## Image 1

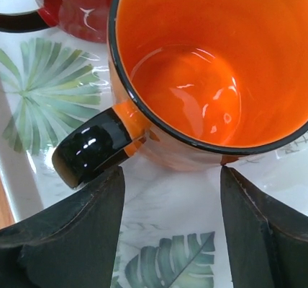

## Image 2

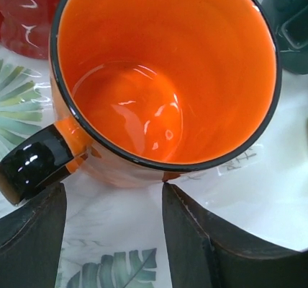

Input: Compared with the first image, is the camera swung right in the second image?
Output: Yes
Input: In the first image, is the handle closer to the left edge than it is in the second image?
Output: No
